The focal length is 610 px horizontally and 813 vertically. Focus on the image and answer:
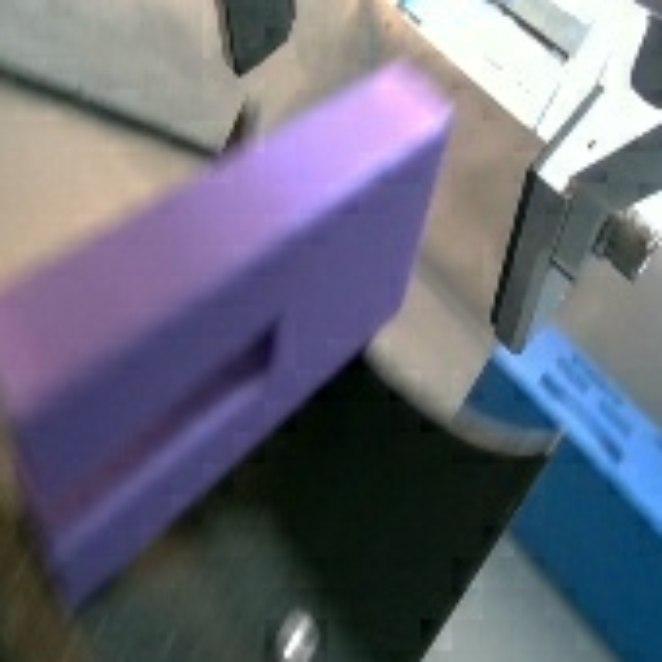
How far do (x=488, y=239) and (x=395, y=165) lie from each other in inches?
18.82

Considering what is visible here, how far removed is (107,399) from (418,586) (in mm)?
95

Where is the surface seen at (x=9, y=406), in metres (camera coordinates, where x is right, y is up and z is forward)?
(-0.044, -0.008, 0.085)

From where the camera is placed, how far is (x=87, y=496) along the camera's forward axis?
0.369 ft

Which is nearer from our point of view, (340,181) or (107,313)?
(107,313)

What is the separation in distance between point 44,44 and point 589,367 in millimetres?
410

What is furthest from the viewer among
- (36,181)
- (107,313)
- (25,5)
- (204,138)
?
(204,138)

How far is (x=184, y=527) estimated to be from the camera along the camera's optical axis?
160mm

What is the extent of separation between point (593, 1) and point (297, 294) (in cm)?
273.9

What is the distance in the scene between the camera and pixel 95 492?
113mm

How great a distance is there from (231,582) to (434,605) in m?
0.052

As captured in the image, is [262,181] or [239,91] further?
[239,91]

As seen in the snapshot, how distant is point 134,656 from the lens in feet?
0.421

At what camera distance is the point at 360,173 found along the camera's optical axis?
12.2 cm

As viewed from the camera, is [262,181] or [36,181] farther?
[36,181]

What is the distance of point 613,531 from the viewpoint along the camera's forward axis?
0.917ft

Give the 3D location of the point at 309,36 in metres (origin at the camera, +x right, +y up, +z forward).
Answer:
(-0.019, 0.200, 0.537)

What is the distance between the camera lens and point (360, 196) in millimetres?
123

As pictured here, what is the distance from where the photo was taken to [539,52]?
2276 mm

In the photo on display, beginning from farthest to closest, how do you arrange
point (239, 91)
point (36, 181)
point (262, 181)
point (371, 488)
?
point (239, 91)
point (36, 181)
point (371, 488)
point (262, 181)

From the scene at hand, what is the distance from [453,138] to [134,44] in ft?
1.161

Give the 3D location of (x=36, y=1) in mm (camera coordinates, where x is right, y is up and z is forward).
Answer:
(-149, 125, 301)

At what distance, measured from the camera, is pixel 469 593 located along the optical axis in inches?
9.57
